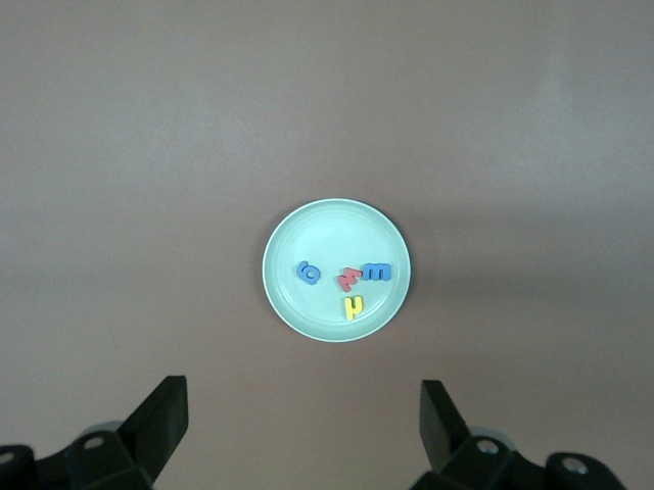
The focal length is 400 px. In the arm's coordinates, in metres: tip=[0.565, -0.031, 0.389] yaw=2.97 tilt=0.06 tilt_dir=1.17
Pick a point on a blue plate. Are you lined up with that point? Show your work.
Blue plate: at (330, 235)
Spot straight below the gripper: (326, 252)
Offset right in the picture ≈ 0.006 m
Offset up in the picture ≈ 0.023 m
Picture right, in the arm's axes = (cos(yaw), sin(yaw)) = (cos(2.97), sin(2.97)) = (-0.985, 0.171)
Picture up, in the arm's axes = (-sin(yaw), cos(yaw)) = (-0.171, -0.985)
Move = offset right × picture right + offset up × picture up = 0.006 × (-0.985, 0.171) + 0.023 × (-0.171, -0.985) = (-0.010, -0.022) m
Target = tip + move = (0.565, -0.031) + (-0.010, -0.022) = (0.555, -0.053) m
Distance to move = √((-0.010)² + (-0.022)²) = 0.024 m
Lined up (within 0.02 m)? 0.024 ≥ 0.02, so no
